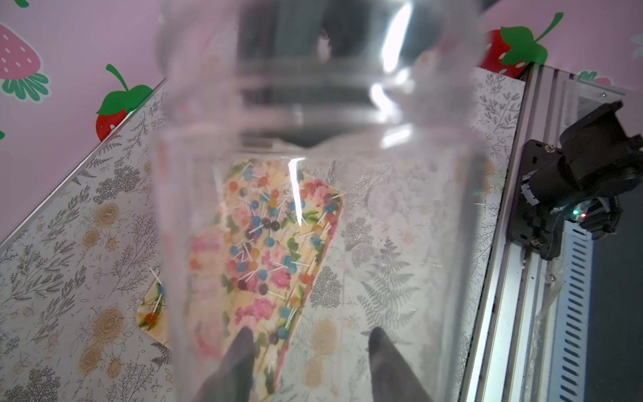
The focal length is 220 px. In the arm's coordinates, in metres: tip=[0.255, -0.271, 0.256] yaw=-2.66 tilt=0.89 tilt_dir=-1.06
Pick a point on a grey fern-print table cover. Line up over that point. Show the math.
Grey fern-print table cover: at (77, 352)
Going straight down, the gripper lands at: (320, 321)
Offset right in the picture ≈ -0.345 m
Offset up in the picture ≈ -0.035 m
Picture right, in the arm's axes = (cos(yaw), sin(yaw)) = (cos(-2.66), sin(-2.66)) = (-0.886, -0.463)
Picture up, in the arm's axes = (-sin(yaw), cos(yaw)) = (0.463, -0.886)
Move = offset right × picture right + offset up × picture up = -0.345 × (-0.886, -0.463) + (-0.035) × (0.463, -0.886) = (0.289, 0.191) m
Target = tip + move = (0.255, -0.271) + (0.289, 0.191) = (0.544, -0.080) m
Distance to move = √(0.289² + 0.191²) = 0.346 m
Lined up to begin with (within 0.02 m)? 0.346 ≥ 0.02, so no
